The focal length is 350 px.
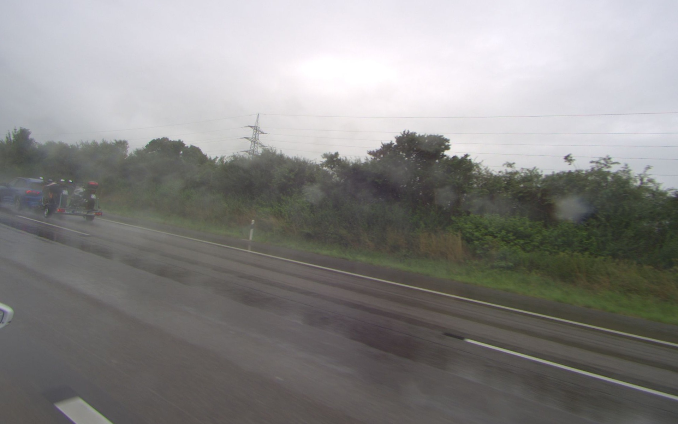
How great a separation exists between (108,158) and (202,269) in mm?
37992

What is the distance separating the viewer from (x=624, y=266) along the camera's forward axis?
1375 cm

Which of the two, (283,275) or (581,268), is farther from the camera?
(581,268)

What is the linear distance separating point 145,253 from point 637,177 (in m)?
19.8

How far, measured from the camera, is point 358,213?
2138cm

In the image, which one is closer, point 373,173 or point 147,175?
point 373,173

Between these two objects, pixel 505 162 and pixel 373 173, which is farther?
pixel 373 173

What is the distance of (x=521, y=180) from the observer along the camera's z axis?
18.3m

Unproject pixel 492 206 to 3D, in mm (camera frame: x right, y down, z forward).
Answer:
(8179, -797, 18787)

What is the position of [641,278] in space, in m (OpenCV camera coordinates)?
(11.21, 2.06, 12.96)

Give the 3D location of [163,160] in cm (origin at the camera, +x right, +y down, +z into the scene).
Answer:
(-1665, -550, 3272)

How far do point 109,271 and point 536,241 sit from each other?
53.7ft

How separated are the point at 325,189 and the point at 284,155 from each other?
462 cm

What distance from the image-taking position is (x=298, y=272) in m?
9.57

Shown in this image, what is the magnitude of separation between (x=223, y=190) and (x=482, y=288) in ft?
71.9

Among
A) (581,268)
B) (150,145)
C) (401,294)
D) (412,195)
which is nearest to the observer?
(401,294)

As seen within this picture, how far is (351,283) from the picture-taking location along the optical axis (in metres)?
8.83

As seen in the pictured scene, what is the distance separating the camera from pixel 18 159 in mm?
51758

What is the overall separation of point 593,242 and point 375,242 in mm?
9624

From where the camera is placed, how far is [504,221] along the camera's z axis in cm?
1678

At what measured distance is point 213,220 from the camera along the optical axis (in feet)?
80.8

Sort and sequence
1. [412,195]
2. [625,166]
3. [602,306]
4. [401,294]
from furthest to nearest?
1. [412,195]
2. [625,166]
3. [602,306]
4. [401,294]

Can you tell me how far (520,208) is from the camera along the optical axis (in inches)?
714
